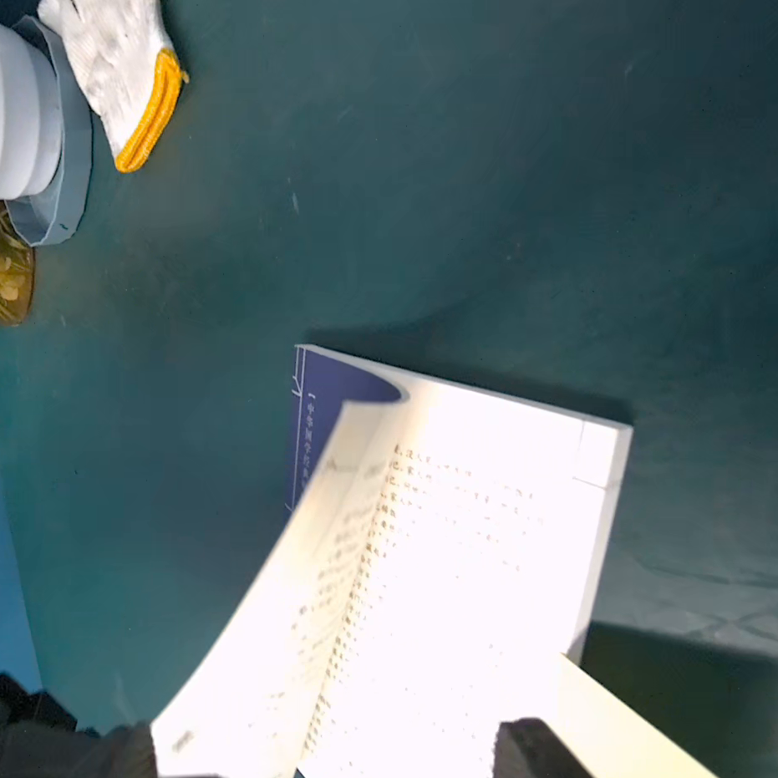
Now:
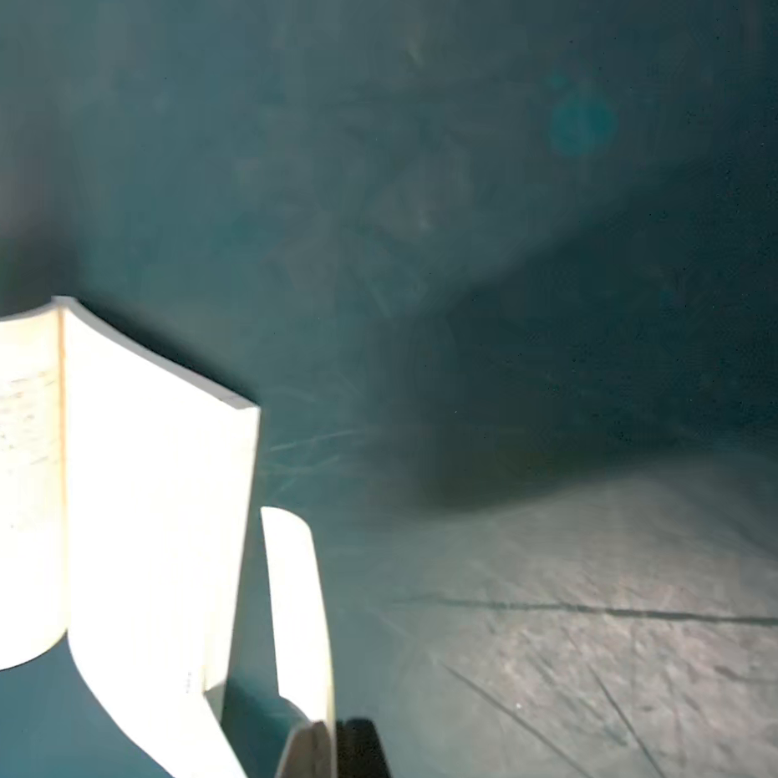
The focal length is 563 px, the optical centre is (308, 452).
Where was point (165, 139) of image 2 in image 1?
[616, 112]
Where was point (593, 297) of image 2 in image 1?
out of view
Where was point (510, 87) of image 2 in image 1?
out of view
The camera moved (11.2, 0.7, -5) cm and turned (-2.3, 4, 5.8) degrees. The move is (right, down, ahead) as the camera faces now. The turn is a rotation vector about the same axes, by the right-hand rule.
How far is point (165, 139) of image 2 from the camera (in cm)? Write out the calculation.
Same point in image 1: (616, 112)
Lens distortion: small, but non-square pixels can throw off triangulation
Depth by eye ≈ 19.9 cm
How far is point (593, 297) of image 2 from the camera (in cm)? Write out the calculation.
Same point in image 1: out of view, so can't triangulate
Depth by eye ≈ 11.9 cm
